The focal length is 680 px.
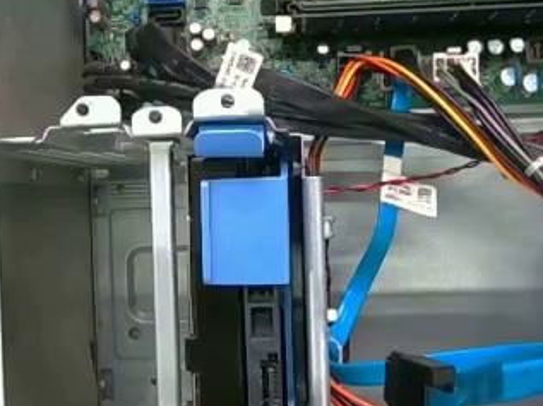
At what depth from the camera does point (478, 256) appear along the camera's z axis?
321 millimetres

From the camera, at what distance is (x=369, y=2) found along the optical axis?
29.5 centimetres

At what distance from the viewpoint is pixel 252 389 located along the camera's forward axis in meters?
0.171

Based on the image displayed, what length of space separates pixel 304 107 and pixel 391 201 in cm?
5.0

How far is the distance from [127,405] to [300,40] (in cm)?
18.7

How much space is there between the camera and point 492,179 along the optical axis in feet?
1.050

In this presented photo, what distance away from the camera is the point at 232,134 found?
160mm

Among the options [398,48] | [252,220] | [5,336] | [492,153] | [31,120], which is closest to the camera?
[252,220]

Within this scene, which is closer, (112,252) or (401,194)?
(401,194)

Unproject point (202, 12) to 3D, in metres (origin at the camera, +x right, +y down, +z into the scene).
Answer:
(-0.031, -0.085, 0.305)

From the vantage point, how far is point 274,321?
0.170 metres

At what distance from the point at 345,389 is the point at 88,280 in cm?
13.9

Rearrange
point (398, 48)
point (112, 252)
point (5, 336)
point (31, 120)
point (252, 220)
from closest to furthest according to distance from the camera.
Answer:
point (252, 220) → point (5, 336) → point (31, 120) → point (398, 48) → point (112, 252)

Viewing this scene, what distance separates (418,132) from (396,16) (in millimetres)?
59

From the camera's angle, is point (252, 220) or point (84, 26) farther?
point (84, 26)

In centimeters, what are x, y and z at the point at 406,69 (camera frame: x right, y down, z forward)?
(5.1, -5.1, 26.0)

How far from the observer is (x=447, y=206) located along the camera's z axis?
1.055 ft

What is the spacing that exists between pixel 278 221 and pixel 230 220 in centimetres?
1.2

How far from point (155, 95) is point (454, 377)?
16.7 cm

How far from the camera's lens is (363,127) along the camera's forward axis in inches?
9.77

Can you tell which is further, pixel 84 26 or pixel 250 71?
pixel 84 26

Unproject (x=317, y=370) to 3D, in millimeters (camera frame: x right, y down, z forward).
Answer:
(12, 43, 177)

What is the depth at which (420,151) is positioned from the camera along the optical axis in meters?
0.275
